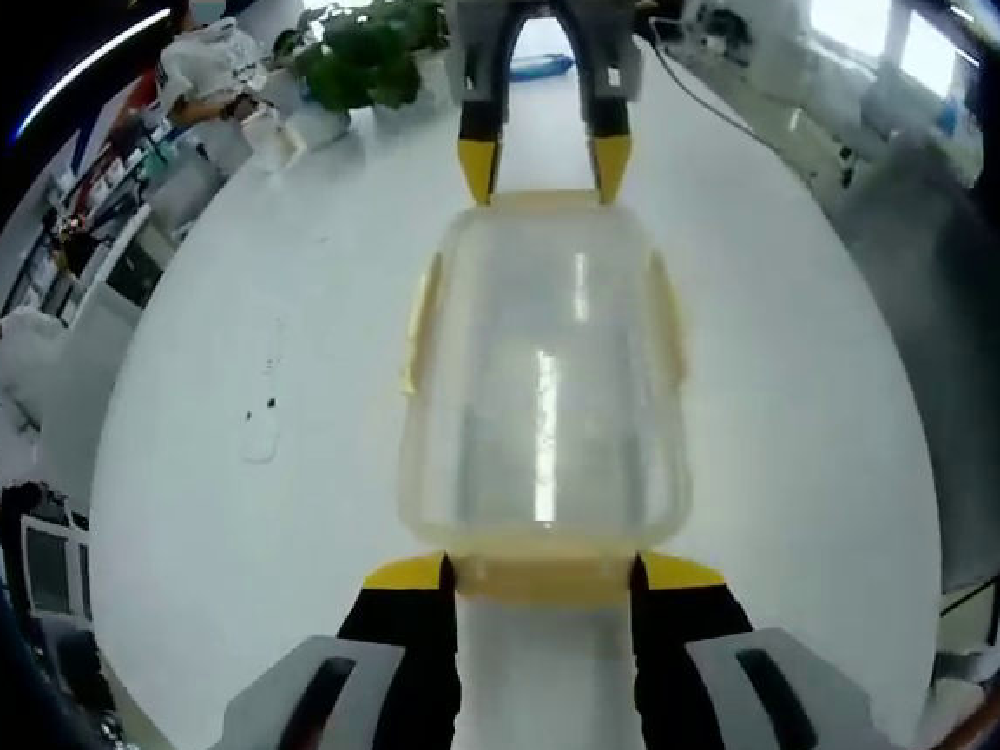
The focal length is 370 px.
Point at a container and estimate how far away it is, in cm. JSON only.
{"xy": [542, 460], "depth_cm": 18.9}
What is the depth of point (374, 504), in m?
0.220
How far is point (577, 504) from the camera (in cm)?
17.9
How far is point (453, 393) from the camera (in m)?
0.208
